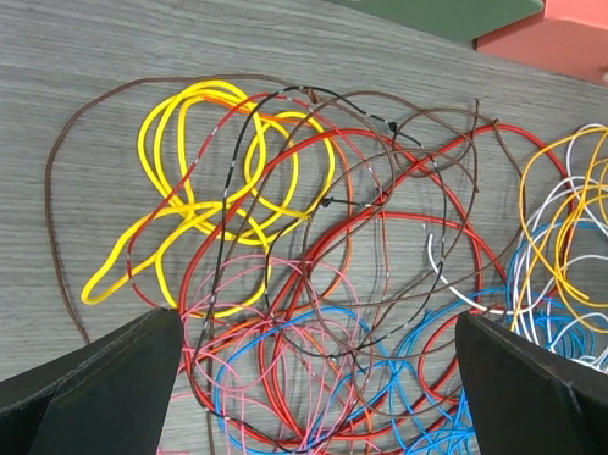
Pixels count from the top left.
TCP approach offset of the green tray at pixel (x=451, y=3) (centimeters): 17.8
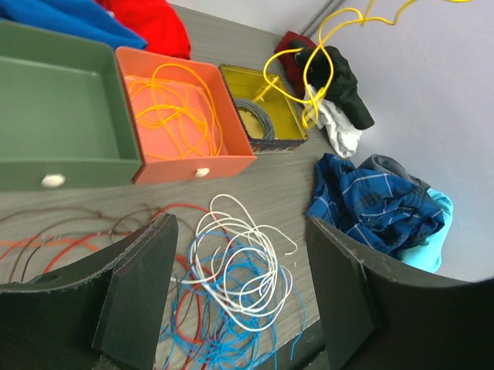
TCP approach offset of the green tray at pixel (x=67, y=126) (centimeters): 23.7
